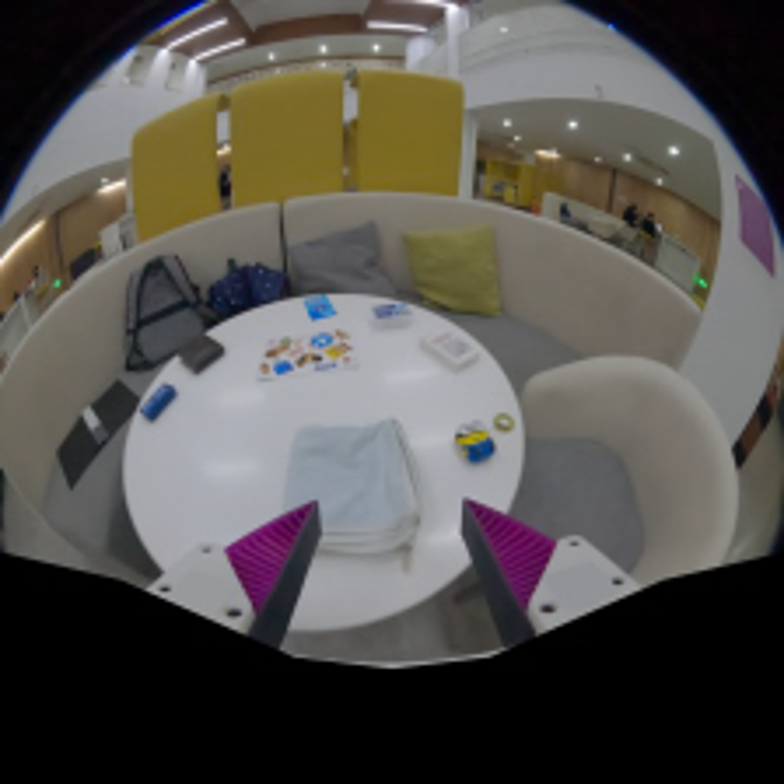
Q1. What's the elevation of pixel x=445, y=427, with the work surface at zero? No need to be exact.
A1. It's 0 centimeters up.

